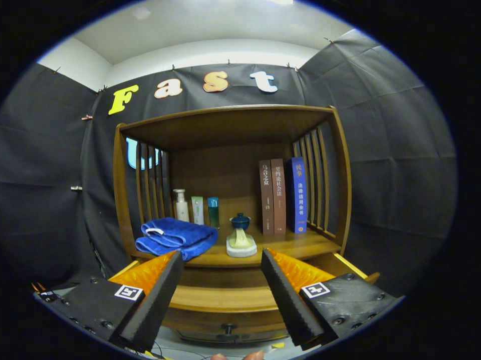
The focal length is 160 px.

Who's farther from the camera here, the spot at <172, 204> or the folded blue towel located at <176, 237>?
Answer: The spot at <172, 204>.
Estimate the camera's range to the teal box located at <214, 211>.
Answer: Approx. 55.6 centimeters.
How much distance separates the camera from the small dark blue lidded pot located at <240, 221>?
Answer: Approx. 53.0 centimeters.
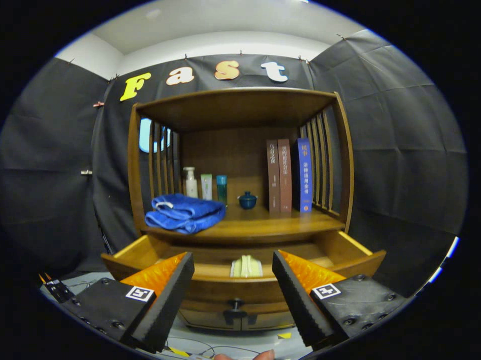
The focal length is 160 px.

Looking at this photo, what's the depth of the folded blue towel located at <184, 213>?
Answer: Approx. 38.2 centimeters.
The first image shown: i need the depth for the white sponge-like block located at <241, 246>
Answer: Approx. 35.4 centimeters.
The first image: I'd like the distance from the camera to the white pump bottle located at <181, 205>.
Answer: Approx. 54.9 centimeters.
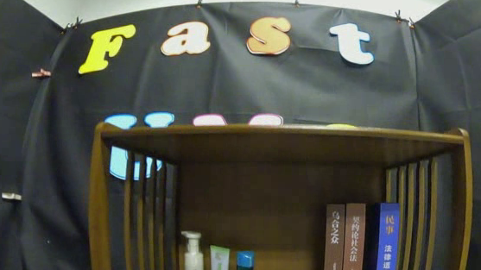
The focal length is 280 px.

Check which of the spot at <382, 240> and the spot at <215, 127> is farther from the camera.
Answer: The spot at <382, 240>.
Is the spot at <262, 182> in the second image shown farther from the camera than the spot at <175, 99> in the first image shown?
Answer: No.
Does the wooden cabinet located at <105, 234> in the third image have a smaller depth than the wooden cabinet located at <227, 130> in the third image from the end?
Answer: Yes.
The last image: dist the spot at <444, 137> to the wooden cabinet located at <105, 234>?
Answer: Approx. 52.2 centimeters.
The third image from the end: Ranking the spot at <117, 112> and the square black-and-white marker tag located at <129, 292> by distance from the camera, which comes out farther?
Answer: The spot at <117, 112>.
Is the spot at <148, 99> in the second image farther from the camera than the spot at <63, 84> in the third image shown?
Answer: No.
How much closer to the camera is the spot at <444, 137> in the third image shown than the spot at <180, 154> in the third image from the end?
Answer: 33.9 centimeters.
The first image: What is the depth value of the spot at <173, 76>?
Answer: Approx. 104.0 centimeters.
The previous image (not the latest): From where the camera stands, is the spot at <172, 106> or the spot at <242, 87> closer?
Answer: The spot at <242, 87>.
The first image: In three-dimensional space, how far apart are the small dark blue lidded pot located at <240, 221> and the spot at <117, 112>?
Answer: Approx. 135.8 centimeters.
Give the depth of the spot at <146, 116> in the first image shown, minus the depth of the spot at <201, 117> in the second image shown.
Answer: 48.1 centimeters.
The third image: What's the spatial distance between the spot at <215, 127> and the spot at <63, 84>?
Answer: Approx. 128.7 centimeters.
